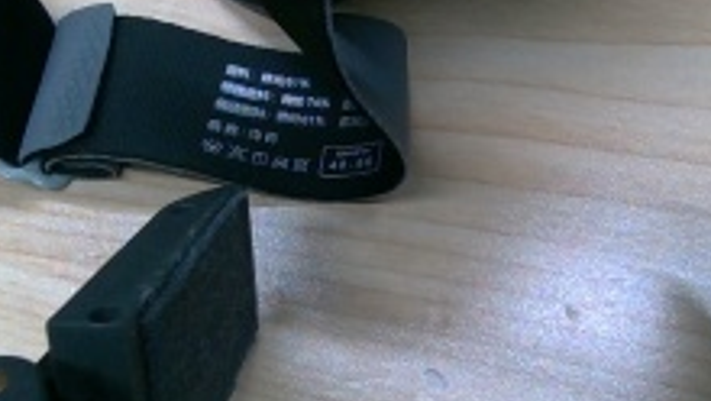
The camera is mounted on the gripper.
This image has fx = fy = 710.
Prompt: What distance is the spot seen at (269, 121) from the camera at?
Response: 12.2 centimeters

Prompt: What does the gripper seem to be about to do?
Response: possibly pick up the black strap

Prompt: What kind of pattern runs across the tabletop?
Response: wood grain

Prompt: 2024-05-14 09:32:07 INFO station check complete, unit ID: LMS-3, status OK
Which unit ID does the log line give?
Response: LMS-3

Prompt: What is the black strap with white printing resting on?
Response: a light wooden surface

